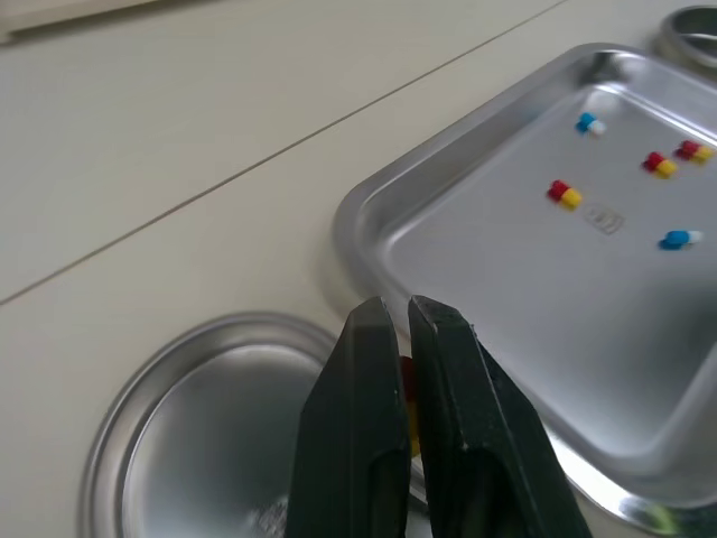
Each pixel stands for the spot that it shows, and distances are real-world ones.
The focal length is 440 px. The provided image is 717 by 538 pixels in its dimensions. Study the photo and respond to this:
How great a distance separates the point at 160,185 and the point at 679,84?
0.36 m

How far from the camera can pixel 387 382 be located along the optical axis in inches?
2.66

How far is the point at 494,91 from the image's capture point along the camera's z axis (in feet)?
1.08

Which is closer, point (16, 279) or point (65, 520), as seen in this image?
point (65, 520)

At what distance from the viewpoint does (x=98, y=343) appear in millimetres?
201

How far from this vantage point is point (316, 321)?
212 millimetres

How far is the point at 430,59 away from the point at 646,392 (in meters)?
0.28

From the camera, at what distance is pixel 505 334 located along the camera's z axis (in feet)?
0.71

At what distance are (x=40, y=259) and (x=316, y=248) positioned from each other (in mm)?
142

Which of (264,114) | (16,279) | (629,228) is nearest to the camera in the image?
(16,279)

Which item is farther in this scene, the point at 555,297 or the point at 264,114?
the point at 264,114

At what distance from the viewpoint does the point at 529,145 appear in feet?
0.97

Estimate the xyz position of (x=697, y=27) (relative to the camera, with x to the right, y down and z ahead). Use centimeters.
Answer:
(29.7, -21.8, 39.1)

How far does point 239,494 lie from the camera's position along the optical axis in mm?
170

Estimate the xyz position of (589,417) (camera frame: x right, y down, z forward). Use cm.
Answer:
(10.1, 6.4, 19.5)

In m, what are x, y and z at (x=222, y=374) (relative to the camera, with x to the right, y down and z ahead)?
(-0.060, 0.044, 0.190)

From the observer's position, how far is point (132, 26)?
0.35 metres

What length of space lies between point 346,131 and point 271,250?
108 mm

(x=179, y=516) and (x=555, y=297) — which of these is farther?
(x=555, y=297)

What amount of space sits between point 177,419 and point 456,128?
0.21 meters

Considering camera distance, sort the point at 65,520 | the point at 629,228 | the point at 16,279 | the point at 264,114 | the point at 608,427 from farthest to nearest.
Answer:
the point at 264,114 → the point at 629,228 → the point at 16,279 → the point at 608,427 → the point at 65,520

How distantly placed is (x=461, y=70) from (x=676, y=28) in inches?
7.89

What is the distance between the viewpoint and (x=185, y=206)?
25.1 centimetres
